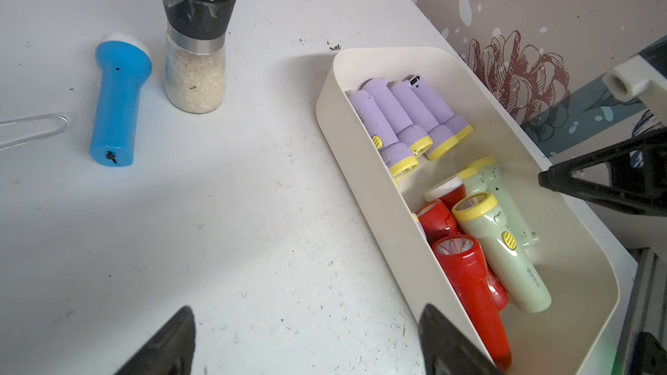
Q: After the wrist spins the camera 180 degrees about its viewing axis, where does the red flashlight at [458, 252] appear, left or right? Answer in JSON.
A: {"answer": "left"}
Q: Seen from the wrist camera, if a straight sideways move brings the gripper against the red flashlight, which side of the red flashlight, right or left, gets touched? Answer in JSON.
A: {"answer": "left"}
